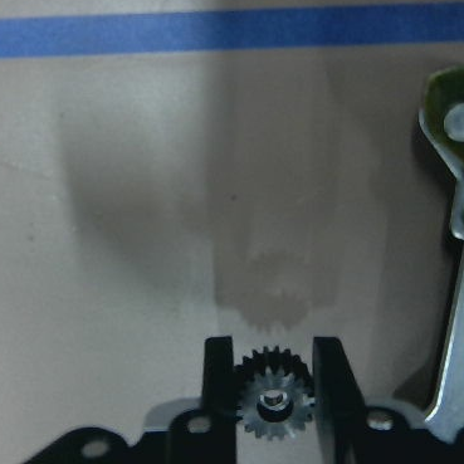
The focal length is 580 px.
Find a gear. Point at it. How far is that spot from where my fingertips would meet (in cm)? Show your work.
Where the fingertips would meet: pixel (272, 373), depth ≈ 16.0 cm
Gear: pixel (276, 406), depth ≈ 15.5 cm
Ahead = object depth - fingertip depth = 15.5 - 16.0 = -0.5 cm
Right of the fingertips ≈ 0.1 cm
Down from the fingertips ≈ 0.7 cm
Straight-line distance = √(ahead² + right² + down²) = √((-0.5)² + 0.1² + 0.7²) = 0.9 cm
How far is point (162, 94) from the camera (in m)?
0.16
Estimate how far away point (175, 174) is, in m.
0.16
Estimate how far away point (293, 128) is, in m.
0.16
